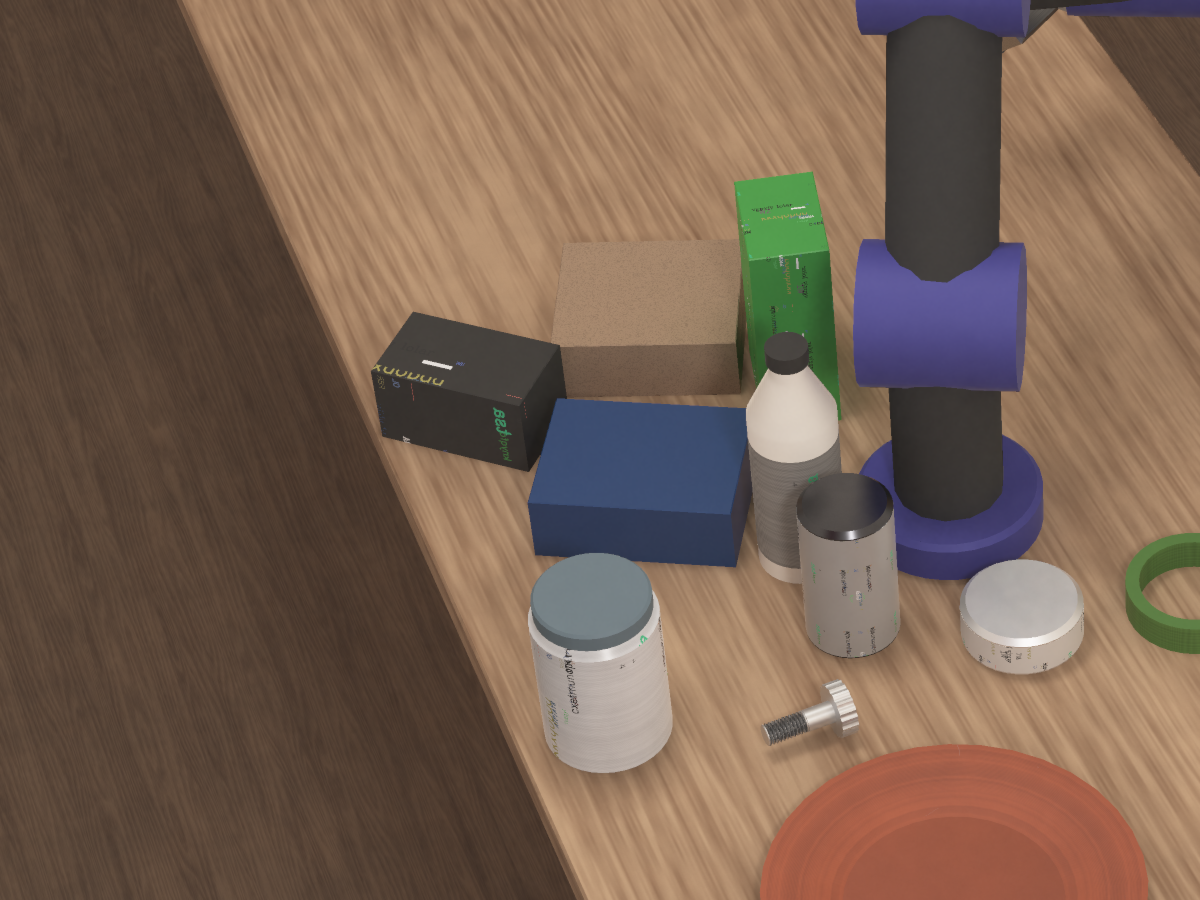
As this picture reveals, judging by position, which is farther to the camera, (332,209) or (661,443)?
(332,209)

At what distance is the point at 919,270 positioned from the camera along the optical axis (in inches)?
103.64

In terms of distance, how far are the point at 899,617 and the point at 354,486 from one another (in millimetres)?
1221

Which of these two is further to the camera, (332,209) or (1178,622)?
(332,209)

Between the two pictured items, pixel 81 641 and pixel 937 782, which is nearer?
pixel 937 782

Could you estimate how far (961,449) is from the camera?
270.9 centimetres

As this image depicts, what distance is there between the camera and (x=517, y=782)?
354.0 centimetres

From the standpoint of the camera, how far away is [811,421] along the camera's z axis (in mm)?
2678

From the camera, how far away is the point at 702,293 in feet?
9.626

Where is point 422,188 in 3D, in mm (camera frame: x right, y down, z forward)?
(-143, -210, 3142)

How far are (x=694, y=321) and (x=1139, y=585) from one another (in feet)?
1.352

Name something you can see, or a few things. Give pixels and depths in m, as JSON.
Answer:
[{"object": "jar", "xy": [600, 663], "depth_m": 2.576}, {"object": "can", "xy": [1022, 616], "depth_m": 2.679}]

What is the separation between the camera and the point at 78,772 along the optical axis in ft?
11.813

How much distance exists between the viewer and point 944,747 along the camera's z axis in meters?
2.620

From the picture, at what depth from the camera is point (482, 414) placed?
9.389 feet

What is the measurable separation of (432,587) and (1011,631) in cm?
115.4

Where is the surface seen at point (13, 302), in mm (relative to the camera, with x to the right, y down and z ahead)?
(-616, -155, 4110)

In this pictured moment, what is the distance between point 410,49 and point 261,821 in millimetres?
732
